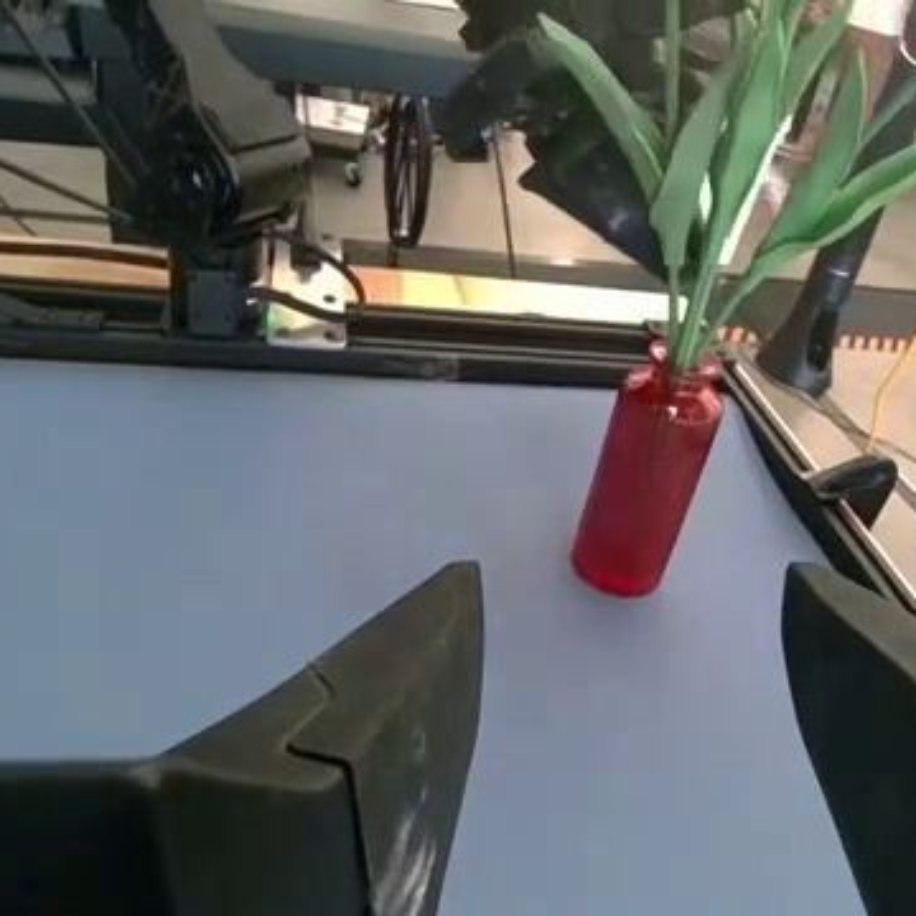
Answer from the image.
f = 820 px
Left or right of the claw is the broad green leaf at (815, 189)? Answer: Right
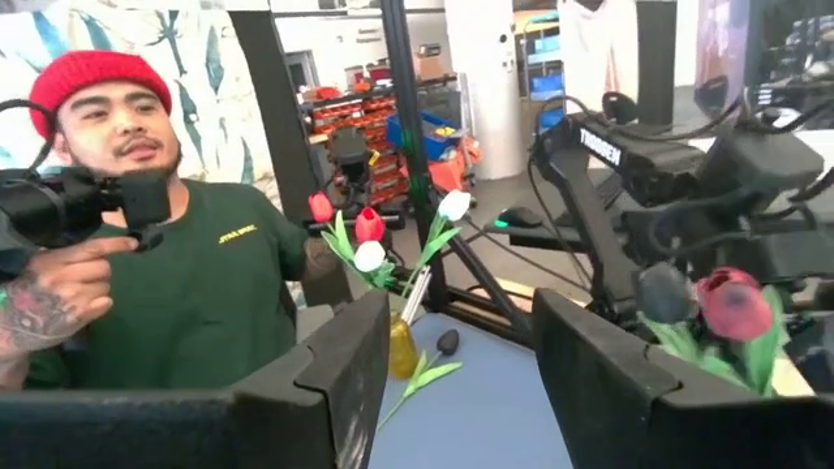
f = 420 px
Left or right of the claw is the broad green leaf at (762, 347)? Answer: Right
